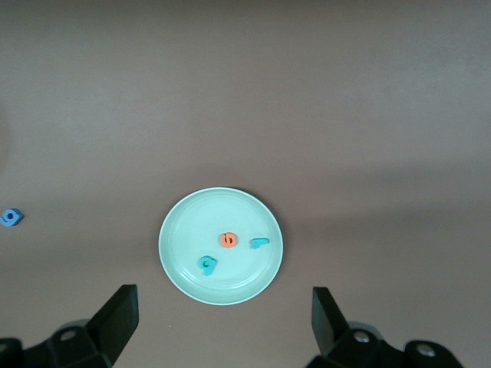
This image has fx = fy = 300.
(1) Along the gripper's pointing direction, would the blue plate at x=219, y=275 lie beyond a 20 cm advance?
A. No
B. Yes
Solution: B
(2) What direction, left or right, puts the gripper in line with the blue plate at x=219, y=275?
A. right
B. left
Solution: B
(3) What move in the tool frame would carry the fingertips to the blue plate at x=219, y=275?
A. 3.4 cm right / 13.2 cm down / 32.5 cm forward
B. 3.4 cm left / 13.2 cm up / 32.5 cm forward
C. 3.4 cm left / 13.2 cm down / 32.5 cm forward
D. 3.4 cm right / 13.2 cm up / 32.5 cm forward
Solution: C
